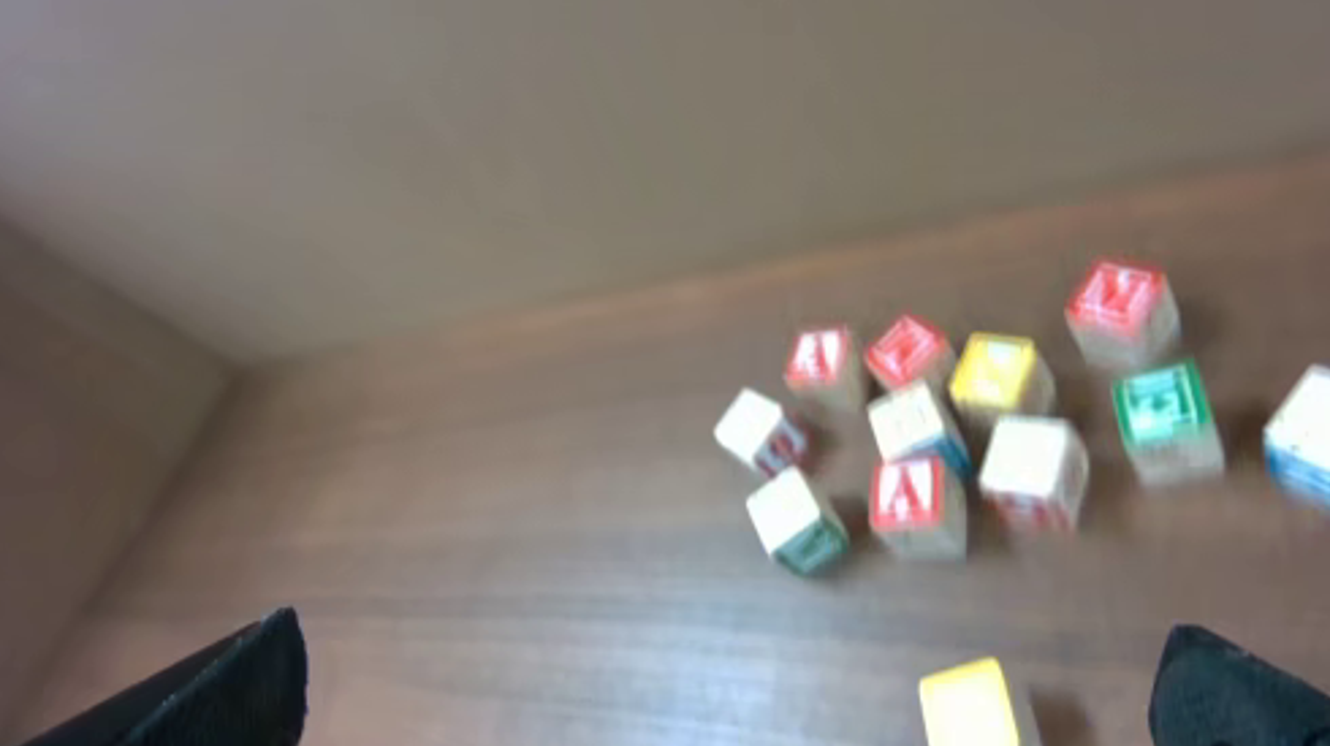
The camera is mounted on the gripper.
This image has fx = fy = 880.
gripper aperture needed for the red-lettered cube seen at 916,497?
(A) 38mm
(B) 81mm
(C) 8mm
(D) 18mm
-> A
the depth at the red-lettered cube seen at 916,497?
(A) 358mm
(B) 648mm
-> A
